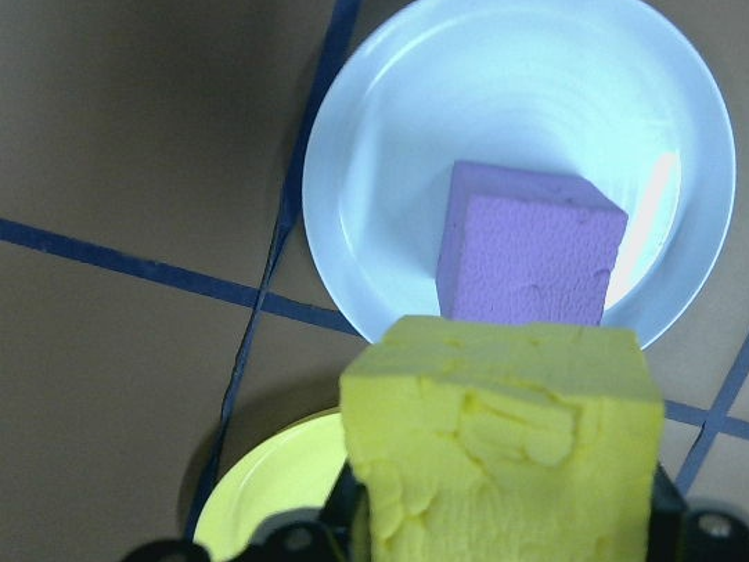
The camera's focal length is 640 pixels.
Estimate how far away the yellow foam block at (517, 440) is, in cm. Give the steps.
Real size ≈ 5.8 cm
Edges: (345, 440), (659, 440)
Size in the image = 659 − 345 = 314 px
Distance from the camera = focal length × real size / size in the image = 640 × 5.8 / 314 = 11.8 cm
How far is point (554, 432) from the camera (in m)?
0.12
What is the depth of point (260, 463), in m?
0.31
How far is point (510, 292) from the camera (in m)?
0.24
